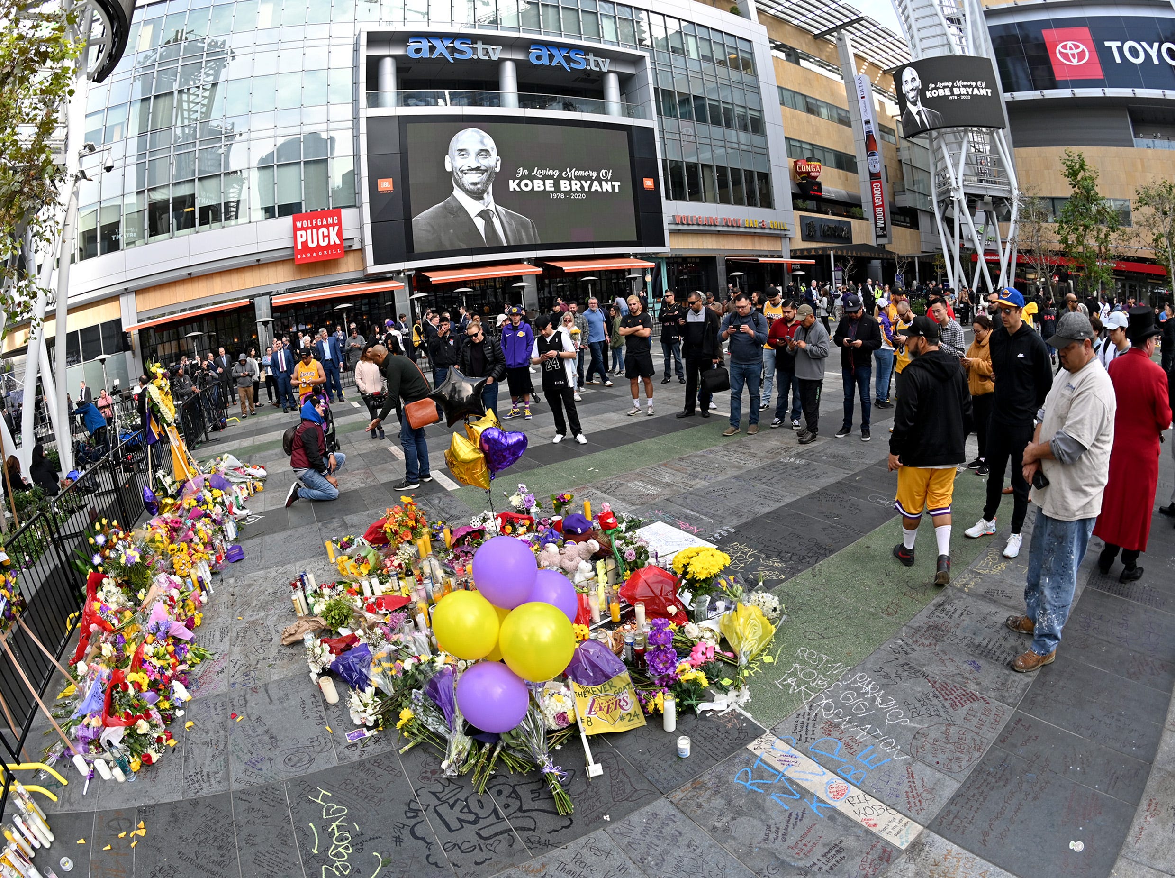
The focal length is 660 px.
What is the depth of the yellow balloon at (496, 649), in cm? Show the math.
Edge pixels: (501, 608), (494, 661)
Physical size ≈ 30.5 cm
Apparent size = √((501 − 494)² + (661 − 608)²) = 53 px
Depth = focal length × physical size ÷ apparent size = 660 × 30.5 ÷ 53 = 379.8 cm
